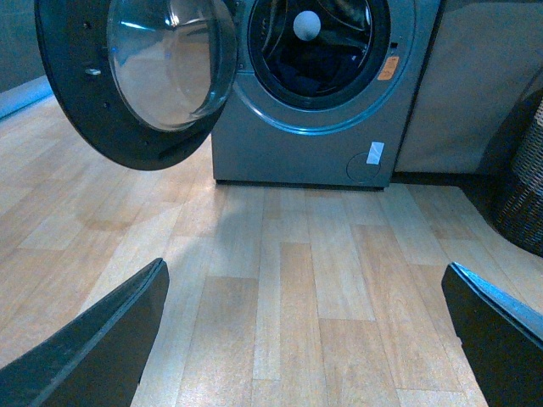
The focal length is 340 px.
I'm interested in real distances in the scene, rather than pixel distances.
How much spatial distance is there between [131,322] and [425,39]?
3.378 feet

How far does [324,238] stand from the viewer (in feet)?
3.232

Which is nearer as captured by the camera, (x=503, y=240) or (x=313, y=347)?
(x=313, y=347)

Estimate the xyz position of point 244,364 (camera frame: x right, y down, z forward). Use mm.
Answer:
(-51, 300, 649)

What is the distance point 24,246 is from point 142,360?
100.9 cm

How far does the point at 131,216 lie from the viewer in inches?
39.84

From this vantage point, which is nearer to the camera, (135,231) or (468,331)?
(468,331)

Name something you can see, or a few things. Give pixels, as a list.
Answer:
- machine (305, 127)

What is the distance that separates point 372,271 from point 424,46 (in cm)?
61.4

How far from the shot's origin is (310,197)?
114.1 centimetres

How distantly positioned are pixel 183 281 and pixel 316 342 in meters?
0.342

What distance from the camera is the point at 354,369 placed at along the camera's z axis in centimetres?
65.1

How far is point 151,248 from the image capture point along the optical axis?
906mm

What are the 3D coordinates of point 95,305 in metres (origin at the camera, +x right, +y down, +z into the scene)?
(-0.042, 0.023, 0.080)

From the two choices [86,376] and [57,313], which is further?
[57,313]

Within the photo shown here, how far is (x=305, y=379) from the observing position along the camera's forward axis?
63.0cm

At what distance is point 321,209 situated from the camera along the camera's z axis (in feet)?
3.578

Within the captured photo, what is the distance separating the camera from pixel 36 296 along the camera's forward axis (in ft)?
2.474
